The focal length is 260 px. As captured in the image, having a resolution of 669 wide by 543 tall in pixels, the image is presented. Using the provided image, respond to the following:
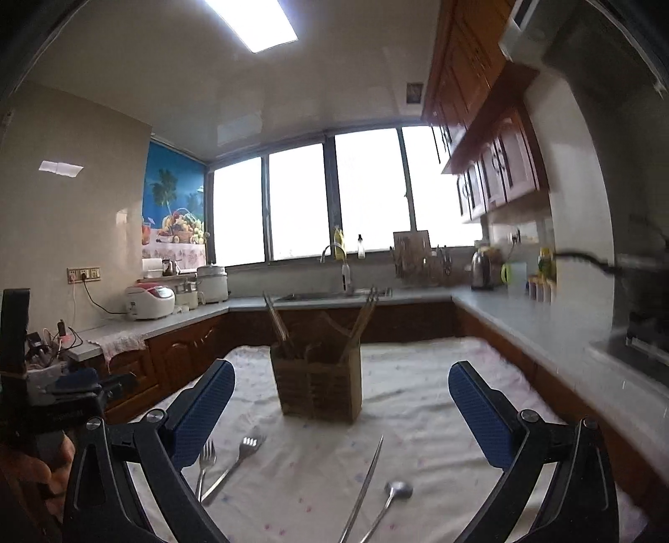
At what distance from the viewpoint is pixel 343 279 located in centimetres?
192.3

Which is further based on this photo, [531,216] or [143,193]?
[143,193]

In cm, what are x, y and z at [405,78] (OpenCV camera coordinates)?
(46.2, -144.3, 132.0)

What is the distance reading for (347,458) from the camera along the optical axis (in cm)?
31.1

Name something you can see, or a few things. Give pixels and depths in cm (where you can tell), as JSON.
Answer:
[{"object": "spoon", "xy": [395, 495], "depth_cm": 22.3}, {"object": "brown wooden utensil holder", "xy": [320, 386], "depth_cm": 41.1}, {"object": "knife", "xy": [368, 480], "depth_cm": 26.0}, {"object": "sink", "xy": [330, 296]}, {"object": "kettle", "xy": [483, 267], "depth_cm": 134.6}, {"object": "white cloth-covered table", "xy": [418, 401], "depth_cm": 44.4}]

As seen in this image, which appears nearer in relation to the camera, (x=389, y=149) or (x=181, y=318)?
(x=181, y=318)

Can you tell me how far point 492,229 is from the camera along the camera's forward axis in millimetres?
1847

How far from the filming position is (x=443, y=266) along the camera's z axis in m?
1.734

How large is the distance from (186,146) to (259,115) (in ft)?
2.771

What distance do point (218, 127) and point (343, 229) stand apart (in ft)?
4.843

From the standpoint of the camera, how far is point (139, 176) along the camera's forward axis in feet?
4.434

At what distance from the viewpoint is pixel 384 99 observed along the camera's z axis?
161.5 centimetres

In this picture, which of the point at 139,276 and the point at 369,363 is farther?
the point at 139,276

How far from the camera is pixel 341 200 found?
7.196 ft

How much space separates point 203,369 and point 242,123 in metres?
1.947

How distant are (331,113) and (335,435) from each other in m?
2.253

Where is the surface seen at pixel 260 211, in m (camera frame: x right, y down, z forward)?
(-0.761, -0.719, 2.339)

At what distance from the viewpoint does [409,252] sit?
1762 millimetres
